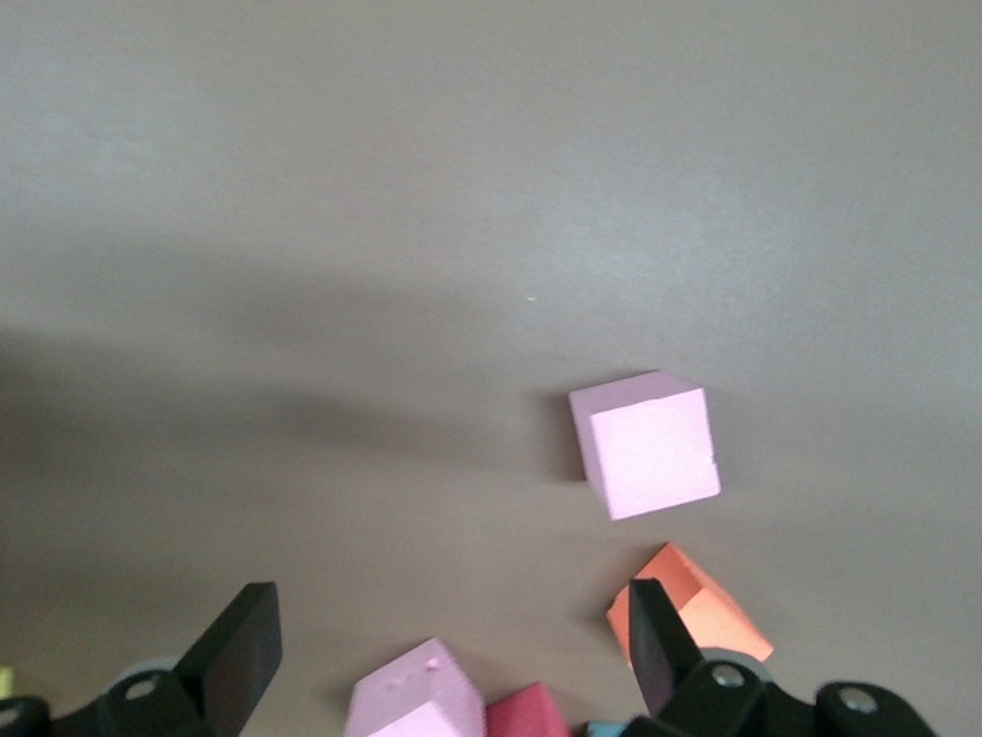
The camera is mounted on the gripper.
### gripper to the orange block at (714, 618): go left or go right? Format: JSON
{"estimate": "right"}

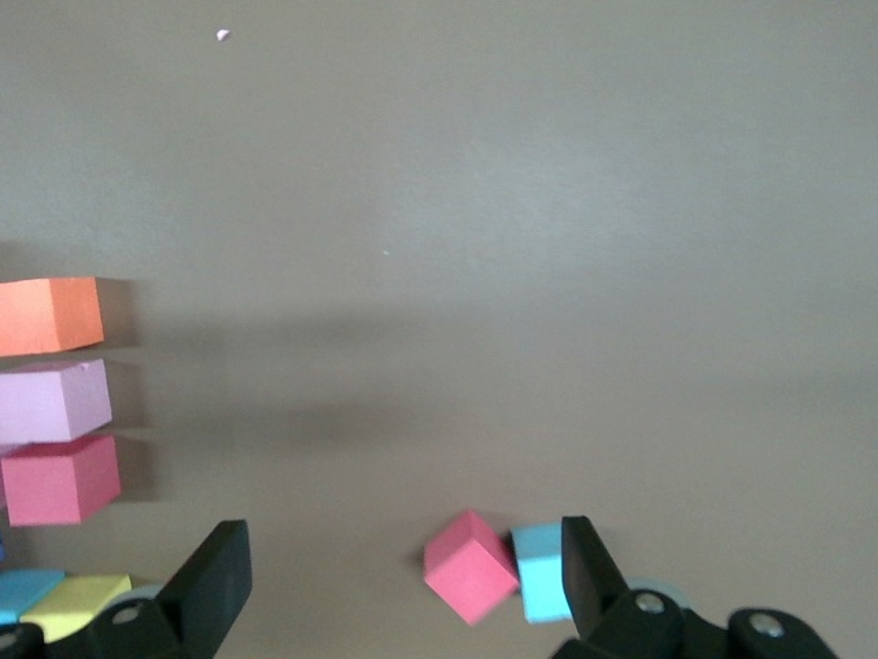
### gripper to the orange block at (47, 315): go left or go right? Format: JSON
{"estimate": "left"}

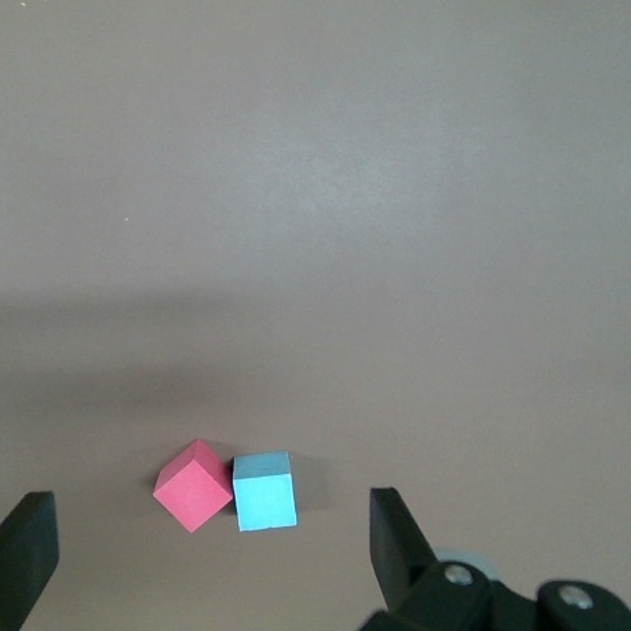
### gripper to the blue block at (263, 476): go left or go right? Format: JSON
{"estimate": "right"}

